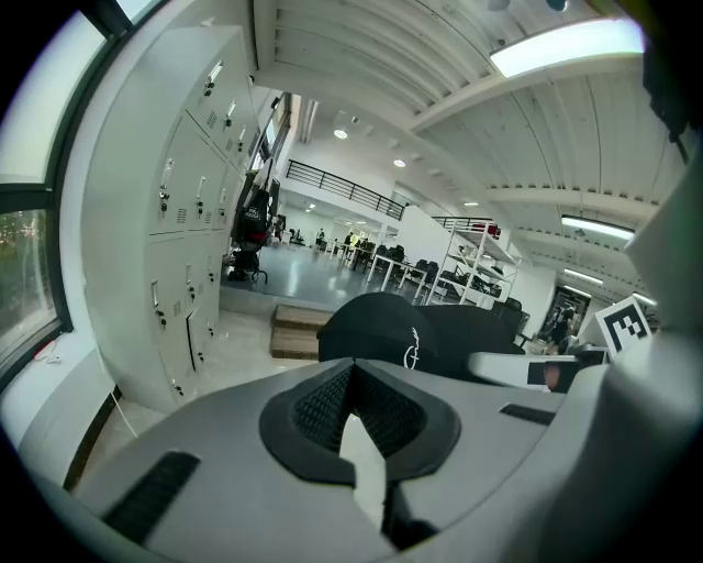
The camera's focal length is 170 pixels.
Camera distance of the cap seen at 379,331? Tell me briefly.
About 0.18m.

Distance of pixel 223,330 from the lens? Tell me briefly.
It's about 1.35m away.

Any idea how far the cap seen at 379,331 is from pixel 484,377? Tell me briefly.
0.12m or so.

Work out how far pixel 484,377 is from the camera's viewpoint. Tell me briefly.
Somewhere near 0.12m.

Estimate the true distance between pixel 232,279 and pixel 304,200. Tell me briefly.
Roughly 6.26m in a straight line.

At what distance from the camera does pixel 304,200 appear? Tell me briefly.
Pixel 304,200 sits about 6.92m away.

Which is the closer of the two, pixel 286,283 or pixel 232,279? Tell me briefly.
Pixel 232,279 is nearer.

